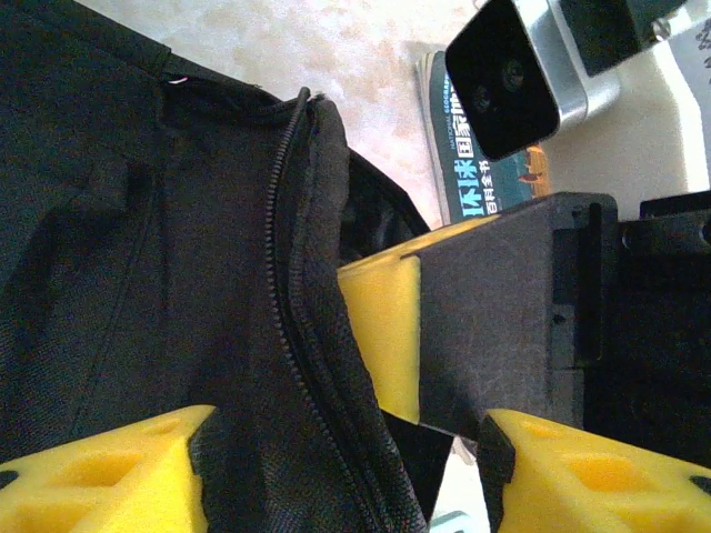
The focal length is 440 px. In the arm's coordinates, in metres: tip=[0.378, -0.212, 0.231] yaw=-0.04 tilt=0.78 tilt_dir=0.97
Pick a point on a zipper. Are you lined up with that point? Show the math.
Zipper: at (304, 378)
Going straight down, the gripper lands at: (211, 382)
Gap right in the picture ≈ -0.004 m
Gap up in the picture ≈ 0.010 m
Picture right, in the arm's axes = (cos(yaw), sin(yaw)) = (cos(-0.04), sin(-0.04)) = (0.999, -0.040)
Picture up, in the arm's axes = (-sin(yaw), cos(yaw)) = (0.040, 0.999)
Move = gap right · picture right + gap up · picture up = -0.004 · (0.999, -0.040) + 0.010 · (0.040, 0.999) = (-0.004, 0.010) m
Target = tip + move = (0.378, -0.212) + (-0.004, 0.010) = (0.374, -0.202) m
Distance to move = √((-0.004)² + 0.010²) = 0.011 m
Lined up (within 0.02 m)? 0.011 < 0.02, so yes
